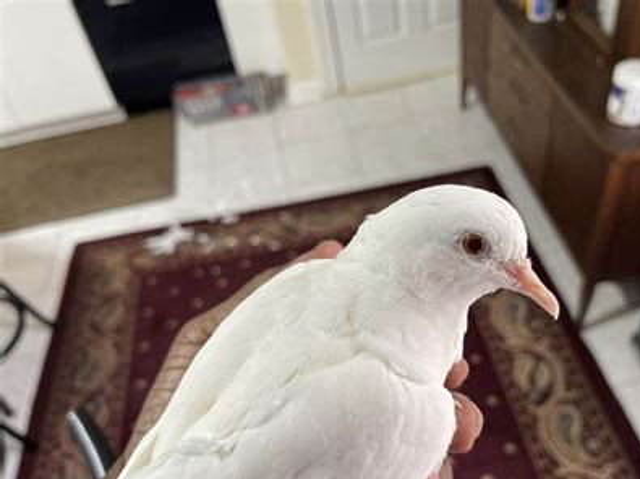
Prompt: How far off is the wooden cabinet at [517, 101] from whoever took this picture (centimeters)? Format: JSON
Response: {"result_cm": 210.2}

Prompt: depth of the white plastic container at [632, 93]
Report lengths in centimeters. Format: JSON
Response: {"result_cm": 155.9}

